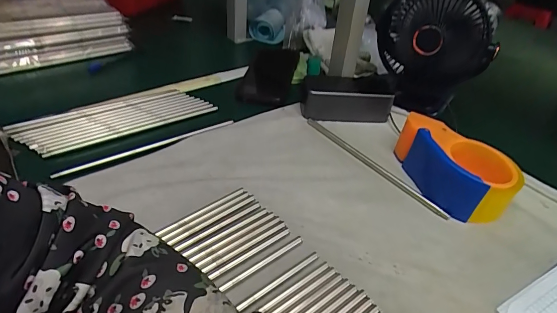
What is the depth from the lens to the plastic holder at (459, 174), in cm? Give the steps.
Edges: (396, 144), (511, 201)
Actual span across the line of sight ≈ 15.4 cm
Span in the image = √((511 − 396)² + (201 − 144)²) = 128 px
Focal length ≈ 360 px
Depth = focal length × actual span / span in the image = 360 × 15.4 / 128 = 43.3 cm
